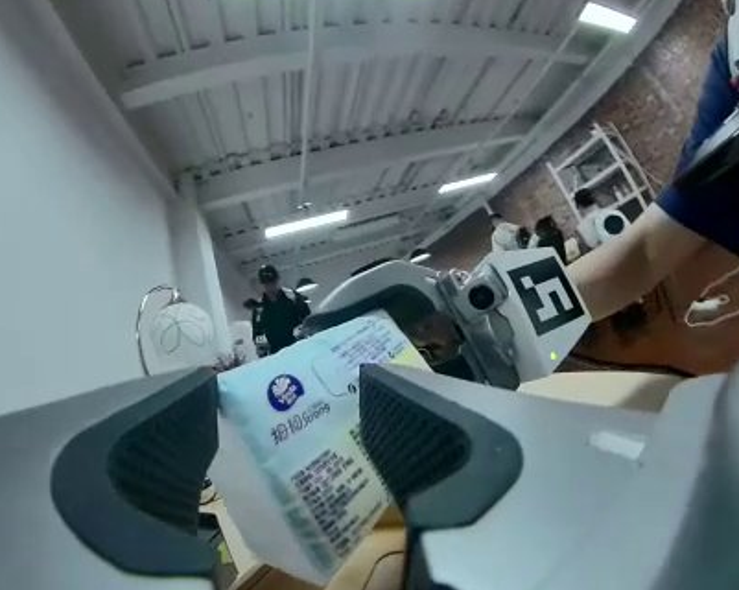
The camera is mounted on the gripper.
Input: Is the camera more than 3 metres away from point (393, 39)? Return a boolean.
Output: false
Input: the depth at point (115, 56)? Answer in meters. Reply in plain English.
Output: Point (115, 56) sits 0.86 metres from the camera.
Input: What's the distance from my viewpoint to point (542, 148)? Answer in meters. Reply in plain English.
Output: In camera coordinates, point (542, 148) has a depth of 3.60 metres.
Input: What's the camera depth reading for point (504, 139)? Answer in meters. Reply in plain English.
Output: Point (504, 139) sits 3.33 metres from the camera.
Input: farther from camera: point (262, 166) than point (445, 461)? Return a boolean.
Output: true
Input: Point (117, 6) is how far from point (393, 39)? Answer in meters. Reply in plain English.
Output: Going straight from point (393, 39) to point (117, 6) covers 1.87 metres.
